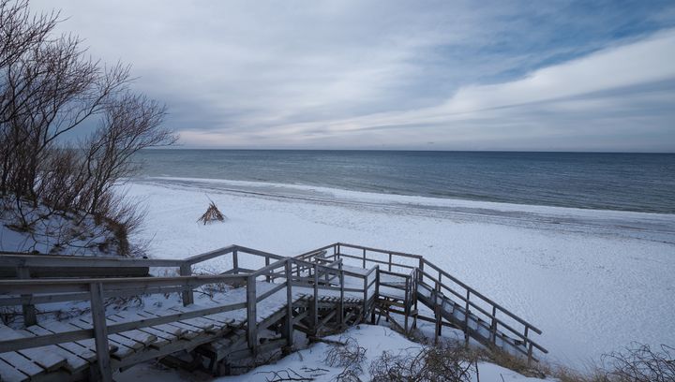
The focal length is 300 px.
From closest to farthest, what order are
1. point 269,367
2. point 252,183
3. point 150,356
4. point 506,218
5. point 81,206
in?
point 150,356, point 269,367, point 81,206, point 506,218, point 252,183

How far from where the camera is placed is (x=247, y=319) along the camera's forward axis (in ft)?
16.0

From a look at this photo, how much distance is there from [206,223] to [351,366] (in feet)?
63.3

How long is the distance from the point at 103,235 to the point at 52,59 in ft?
14.4

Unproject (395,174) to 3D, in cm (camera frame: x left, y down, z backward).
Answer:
(-1219, -347, -6400)

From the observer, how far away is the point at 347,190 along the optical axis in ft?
135

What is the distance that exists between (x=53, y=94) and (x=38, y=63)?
0.74 metres

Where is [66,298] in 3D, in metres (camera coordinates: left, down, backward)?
(2.83, 1.12, -3.16)

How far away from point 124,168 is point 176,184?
119ft

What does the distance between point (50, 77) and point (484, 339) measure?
505 inches

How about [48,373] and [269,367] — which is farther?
[269,367]

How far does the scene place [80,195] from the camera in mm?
8594

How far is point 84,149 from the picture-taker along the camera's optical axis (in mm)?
8984

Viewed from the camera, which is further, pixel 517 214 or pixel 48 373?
pixel 517 214

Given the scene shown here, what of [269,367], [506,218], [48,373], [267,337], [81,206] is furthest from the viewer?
[506,218]

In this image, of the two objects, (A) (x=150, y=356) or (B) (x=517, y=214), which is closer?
(A) (x=150, y=356)

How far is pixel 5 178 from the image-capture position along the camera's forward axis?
22.0 ft

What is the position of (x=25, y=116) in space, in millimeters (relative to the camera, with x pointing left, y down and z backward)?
(6775, -1620, -6582)

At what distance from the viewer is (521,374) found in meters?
5.99

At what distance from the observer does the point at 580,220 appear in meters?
25.2

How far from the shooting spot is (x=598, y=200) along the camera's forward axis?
112ft

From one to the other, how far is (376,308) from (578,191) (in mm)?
42753

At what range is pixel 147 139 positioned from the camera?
32.5 feet
